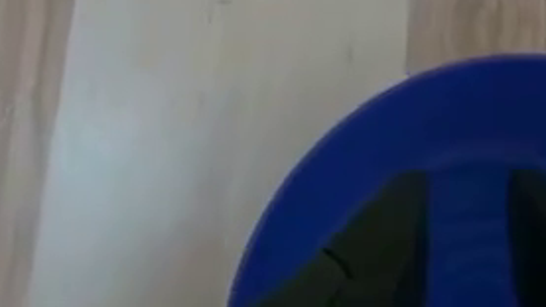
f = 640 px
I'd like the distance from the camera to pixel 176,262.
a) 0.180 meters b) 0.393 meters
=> a
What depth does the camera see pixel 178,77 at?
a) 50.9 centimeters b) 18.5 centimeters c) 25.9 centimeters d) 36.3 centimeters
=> b
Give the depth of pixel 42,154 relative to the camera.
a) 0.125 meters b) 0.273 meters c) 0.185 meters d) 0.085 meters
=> c
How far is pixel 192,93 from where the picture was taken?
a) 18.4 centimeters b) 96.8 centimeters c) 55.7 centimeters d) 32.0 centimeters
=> a
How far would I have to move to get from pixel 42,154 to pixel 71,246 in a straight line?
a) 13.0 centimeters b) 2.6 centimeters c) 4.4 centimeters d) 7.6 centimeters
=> b
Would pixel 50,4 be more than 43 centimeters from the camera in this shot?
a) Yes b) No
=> b
